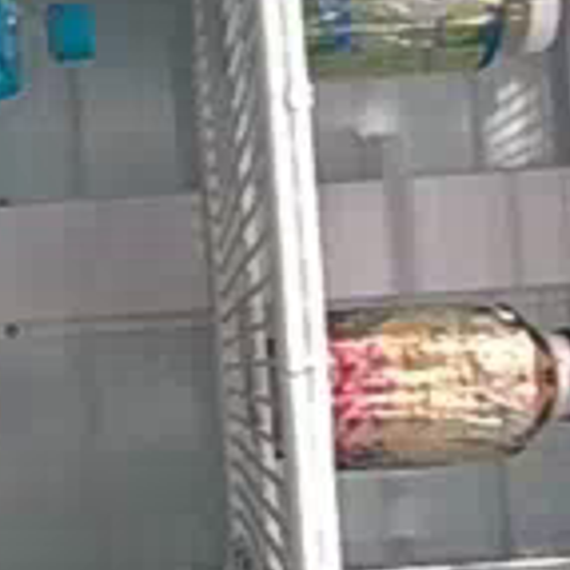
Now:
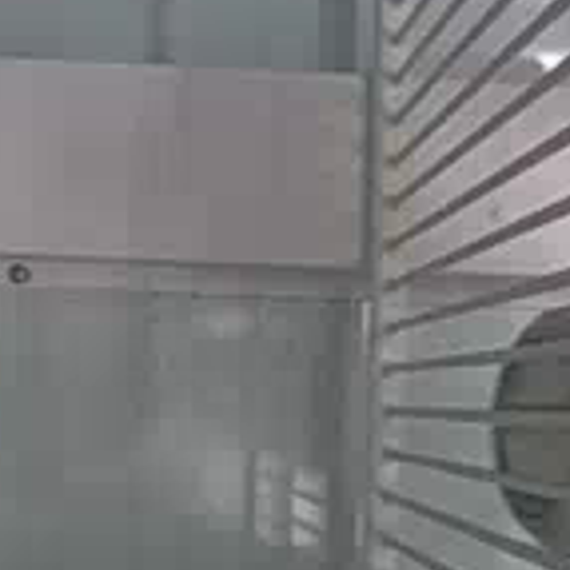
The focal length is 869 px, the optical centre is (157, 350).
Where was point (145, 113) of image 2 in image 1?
[73, 231]
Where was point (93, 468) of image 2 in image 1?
[68, 441]
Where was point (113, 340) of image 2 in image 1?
[71, 365]
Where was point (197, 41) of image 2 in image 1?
[101, 179]
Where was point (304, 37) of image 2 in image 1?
[166, 168]
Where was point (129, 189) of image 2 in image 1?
[69, 277]
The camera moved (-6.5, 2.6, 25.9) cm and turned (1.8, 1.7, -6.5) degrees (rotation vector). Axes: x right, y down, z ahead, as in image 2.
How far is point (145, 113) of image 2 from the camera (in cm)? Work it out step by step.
In image 1: (73, 231)
Lens distortion: small
With the camera's turn undone = (73, 231) rotated by (-1.8, -1.7, 6.5) degrees = (60, 248)
Disparity in y = 248 - 113 = 135 px
Pixels from centre = 248 - 350 = -102 px
Depth = (focal length * move down - pixels from centre * move ahead) / disparity = (869 * 2.6 - (-102) * 25.9) / 135 = (2259.4 - (-2641.8)) / 135 = 4901.2 / 135 = 36.3 cm
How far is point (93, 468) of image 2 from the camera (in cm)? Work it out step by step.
In image 1: (68, 441)
Lens distortion: small
With the camera's turn undone = (68, 441) rotated by (-1.8, -1.7, 6.5) degrees = (30, 457)
Disparity in x = 30 - 93 = -63 px
Pixels from centre = 30 - 157 = -127 px
Depth = (focal length * move right - pixels from centre * move ahead) / disparity = (869 * (-6.5) - (-127) * 25.9) / (-63) = (-5648.5 - (-3289.3)) / (-63) = -2359.2 / (-63) = 37.4 cm
